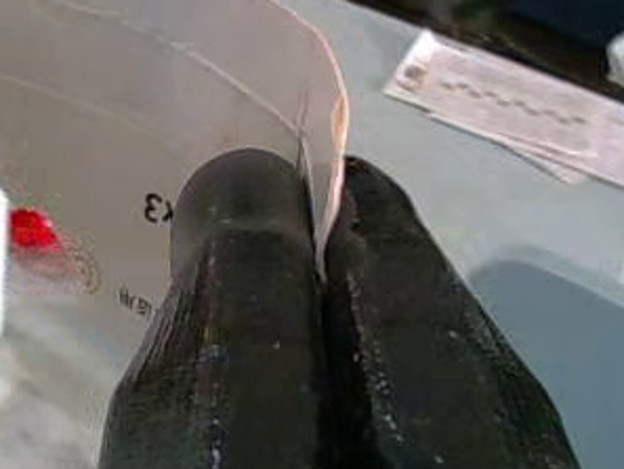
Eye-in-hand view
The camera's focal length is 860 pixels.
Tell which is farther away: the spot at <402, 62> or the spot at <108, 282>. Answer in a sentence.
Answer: The spot at <402, 62> is more distant.
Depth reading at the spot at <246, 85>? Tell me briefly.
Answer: Depth: 10.9 cm.
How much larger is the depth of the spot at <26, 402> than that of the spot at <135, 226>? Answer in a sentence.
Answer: It's 101.1 cm deeper.
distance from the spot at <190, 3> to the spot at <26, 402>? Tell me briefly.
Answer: Just about 111.9 cm.
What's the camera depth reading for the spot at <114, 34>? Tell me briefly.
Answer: Estimated at 12.3 cm.
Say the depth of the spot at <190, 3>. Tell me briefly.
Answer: Maybe 11.5 cm.
